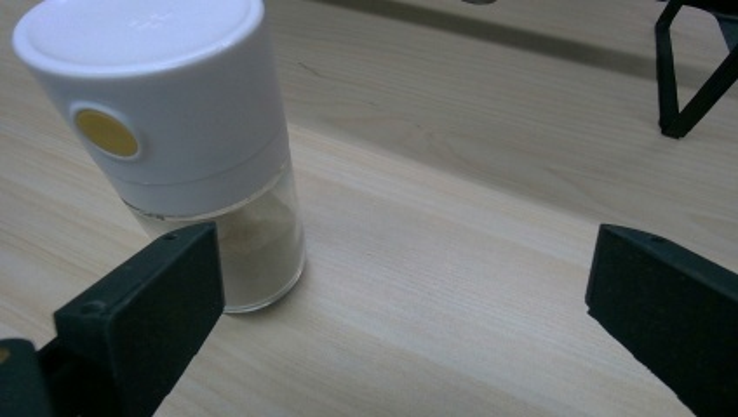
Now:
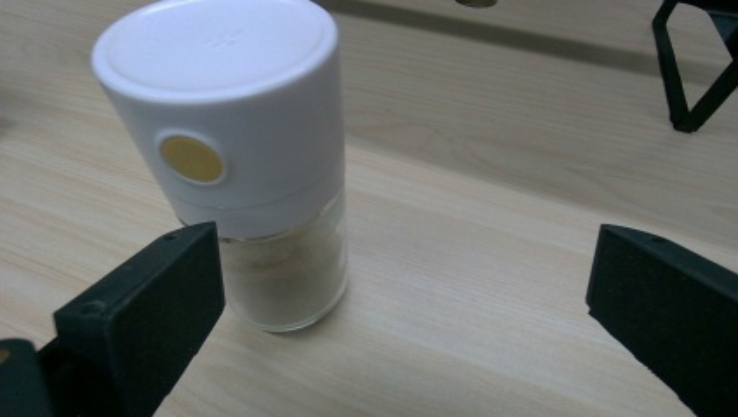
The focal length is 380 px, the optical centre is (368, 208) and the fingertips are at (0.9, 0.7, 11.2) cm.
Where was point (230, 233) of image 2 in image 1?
[161, 209]
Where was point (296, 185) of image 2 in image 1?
[220, 165]
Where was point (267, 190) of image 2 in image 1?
[188, 168]
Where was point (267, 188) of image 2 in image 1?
[188, 166]
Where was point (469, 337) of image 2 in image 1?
[420, 330]
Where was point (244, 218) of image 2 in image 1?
[170, 194]
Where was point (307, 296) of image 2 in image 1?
[254, 278]
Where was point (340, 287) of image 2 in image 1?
[294, 273]
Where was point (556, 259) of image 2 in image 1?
[520, 259]
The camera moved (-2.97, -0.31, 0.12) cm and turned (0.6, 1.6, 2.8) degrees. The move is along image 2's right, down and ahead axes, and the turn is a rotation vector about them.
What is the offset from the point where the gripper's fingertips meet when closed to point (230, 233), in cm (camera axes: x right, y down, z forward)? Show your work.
Match in image 1: (161, 209)
Lens distortion: small
Without the rotation = (161, 209) rotated by (-0.6, -1.6, -2.8) degrees = (147, 224)
Shift in x = 147 - 230 = -83 px
Pixels from centre = 147 - 368 = -221 px
Depth = (focal length × move right - pixels from centre × move ahead) / shift = (380 × (-2.97) - (-221) × 0.12) / (-83) = (-1128.6 - (-26.52)) / (-83) = -1102.08 / (-83) = 13.3 cm
Right of the camera = (x - centre x) × depth / focal length = (230 - 368) × 13.3 / 380 = -4.8 cm
Down from the camera = (y - centre y) × depth / focal length = (233 - 208) × 13.3 / 380 = 0.9 cm
Offset = (right, down, depth) - fingertips = (-4.8, 0.9, 13.3) - (0.9, 0.7, 11.2) = (-5.7, 0.2, 2.1) cm
Between the fingers? no
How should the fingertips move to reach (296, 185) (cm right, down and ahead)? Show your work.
Match in image 1: (220, 165)
Lens distortion: small
Without the rotation = (220, 165) rotated by (-0.6, -1.6, -2.8) degrees = (206, 176)
Shift in x = 206 - 296 = -90 px
Pixels from centre = 206 - 368 = -162 px
Depth = (focal length × move right - pixels from centre × move ahead) / shift = (380 × (-2.97) - (-162) × 0.12) / (-90) = (-1128.6 - (-19.44)) / (-90) = -1109.16 / (-90) = 12.3 cm
Right of the camera = (x - centre x) × depth / focal length = (296 - 368) × 12.3 / 380 = -2.3 cm
Down from the camera = (y - centre y) × depth / focal length = (185 - 208) × 12.3 / 380 = -0.7 cm
Offset = (right, down, depth) - fingertips = (-2.3, -0.7, 12.3) - (0.9, 0.7, 11.2) = (-3.2, -1.4, 1.1) cm
Between the fingers? maybe
